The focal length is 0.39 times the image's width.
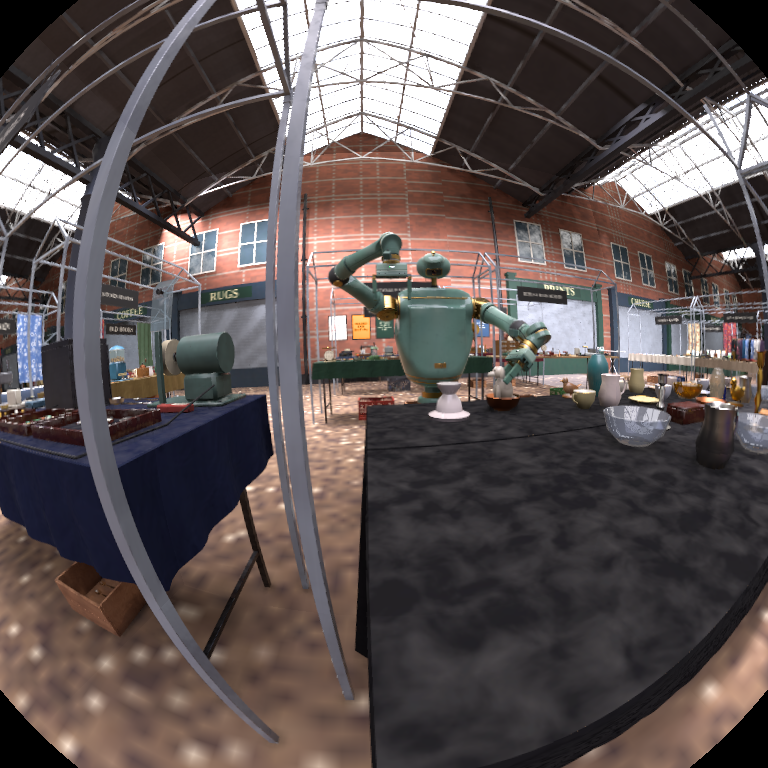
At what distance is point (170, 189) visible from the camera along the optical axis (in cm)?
566.4

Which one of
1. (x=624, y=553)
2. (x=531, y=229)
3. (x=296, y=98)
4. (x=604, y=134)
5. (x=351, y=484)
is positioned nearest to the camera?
(x=624, y=553)

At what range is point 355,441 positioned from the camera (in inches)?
121.37

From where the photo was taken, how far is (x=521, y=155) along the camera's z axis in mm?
6105

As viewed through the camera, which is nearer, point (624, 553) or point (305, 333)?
point (624, 553)

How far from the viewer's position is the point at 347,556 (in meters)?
1.237

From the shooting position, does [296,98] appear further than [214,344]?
No

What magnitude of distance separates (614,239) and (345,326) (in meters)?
11.716

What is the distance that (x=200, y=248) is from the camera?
26.190ft

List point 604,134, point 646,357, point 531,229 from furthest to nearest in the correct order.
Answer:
point 531,229 > point 646,357 > point 604,134

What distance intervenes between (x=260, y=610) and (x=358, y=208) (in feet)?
32.110

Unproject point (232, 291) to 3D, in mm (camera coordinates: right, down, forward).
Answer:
(-4739, -2893, 8113)

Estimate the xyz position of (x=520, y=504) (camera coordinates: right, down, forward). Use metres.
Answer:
(0.179, 0.158, 0.337)

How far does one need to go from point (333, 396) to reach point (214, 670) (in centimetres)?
602.1

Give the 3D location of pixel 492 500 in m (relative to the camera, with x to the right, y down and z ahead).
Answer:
(0.146, 0.156, 0.358)

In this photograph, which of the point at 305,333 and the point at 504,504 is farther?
the point at 305,333

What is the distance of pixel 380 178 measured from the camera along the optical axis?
8110 millimetres

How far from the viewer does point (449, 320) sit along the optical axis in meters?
1.363

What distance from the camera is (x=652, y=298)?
9135 mm

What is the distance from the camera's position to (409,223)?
8.358 meters

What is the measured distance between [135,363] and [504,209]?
14.401 meters

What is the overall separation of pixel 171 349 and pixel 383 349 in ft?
26.561

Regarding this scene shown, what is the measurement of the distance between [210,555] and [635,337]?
14.309 metres
